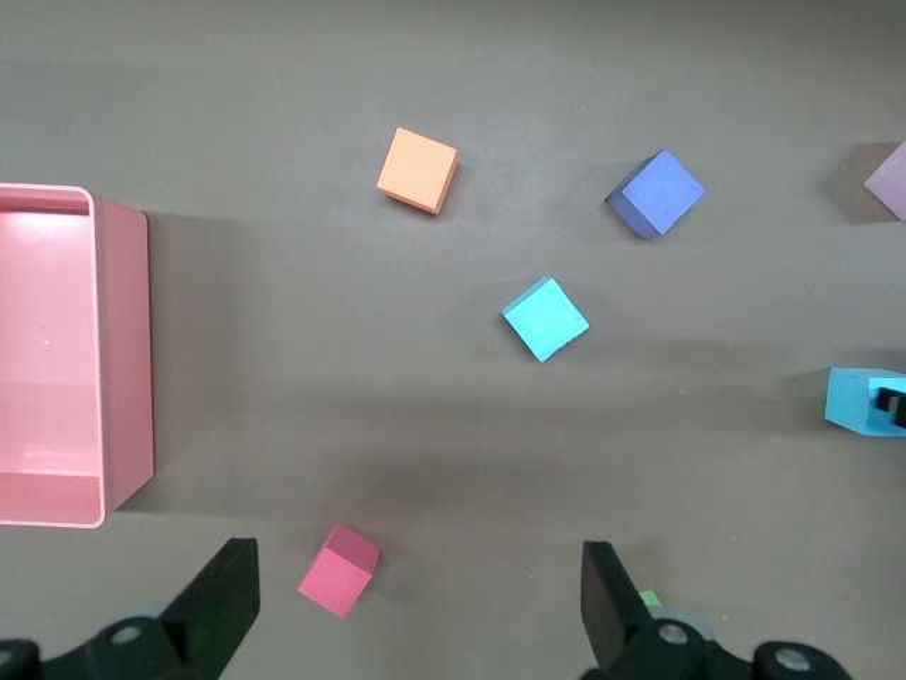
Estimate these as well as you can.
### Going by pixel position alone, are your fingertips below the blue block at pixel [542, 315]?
yes

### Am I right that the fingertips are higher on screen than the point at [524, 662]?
yes

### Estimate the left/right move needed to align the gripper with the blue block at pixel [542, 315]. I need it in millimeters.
93 millimeters right

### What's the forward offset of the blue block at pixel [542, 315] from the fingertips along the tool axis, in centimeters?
38 centimeters

